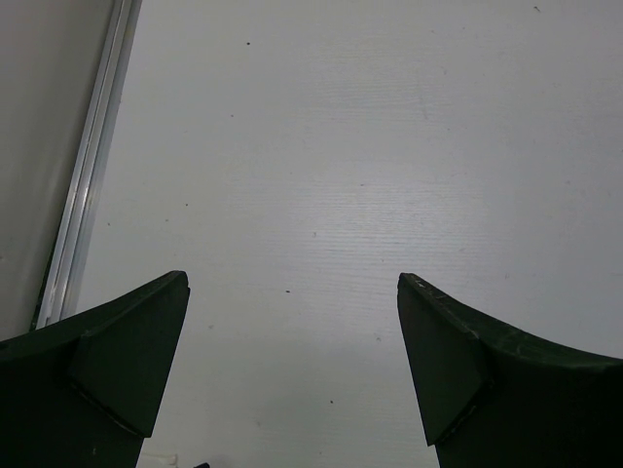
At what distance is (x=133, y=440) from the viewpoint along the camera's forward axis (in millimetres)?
106

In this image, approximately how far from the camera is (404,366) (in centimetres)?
36.5

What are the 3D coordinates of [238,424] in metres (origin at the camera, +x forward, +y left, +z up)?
(0.369, 0.064, -0.181)

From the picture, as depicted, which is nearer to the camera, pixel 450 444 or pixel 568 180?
pixel 450 444

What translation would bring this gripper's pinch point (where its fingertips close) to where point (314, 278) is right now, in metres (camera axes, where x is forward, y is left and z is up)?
(0.245, -0.016, -0.025)

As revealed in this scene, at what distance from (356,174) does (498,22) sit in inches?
9.98

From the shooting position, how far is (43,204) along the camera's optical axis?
1.557ft

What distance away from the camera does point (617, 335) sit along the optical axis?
352 mm

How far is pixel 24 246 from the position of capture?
0.46m

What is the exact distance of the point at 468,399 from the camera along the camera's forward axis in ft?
0.28

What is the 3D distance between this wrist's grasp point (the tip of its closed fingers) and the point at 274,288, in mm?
252

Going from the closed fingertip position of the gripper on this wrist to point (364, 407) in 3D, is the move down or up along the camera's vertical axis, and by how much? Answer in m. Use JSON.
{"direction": "down", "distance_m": 0.143}

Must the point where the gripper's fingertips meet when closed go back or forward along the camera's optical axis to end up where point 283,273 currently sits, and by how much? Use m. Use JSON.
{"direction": "forward", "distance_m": 0.250}

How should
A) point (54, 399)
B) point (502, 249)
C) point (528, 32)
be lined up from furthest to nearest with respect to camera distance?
point (528, 32) > point (502, 249) > point (54, 399)

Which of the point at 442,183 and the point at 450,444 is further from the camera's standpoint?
the point at 442,183

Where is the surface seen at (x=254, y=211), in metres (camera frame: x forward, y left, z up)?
(0.420, 0.054, 0.029)

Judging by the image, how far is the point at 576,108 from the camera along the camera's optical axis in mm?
410

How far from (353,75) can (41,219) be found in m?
0.42

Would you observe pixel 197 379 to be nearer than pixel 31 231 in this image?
Yes

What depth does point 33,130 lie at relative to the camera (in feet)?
1.48

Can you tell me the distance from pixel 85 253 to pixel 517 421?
488 mm

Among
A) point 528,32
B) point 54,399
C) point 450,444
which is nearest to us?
point 54,399

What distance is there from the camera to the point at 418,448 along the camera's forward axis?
1.136ft

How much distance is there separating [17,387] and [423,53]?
19.32 inches

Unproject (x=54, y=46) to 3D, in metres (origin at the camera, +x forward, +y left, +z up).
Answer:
(0.468, 0.310, 0.237)

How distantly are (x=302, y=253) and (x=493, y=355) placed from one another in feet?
1.09

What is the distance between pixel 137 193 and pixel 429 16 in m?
0.41
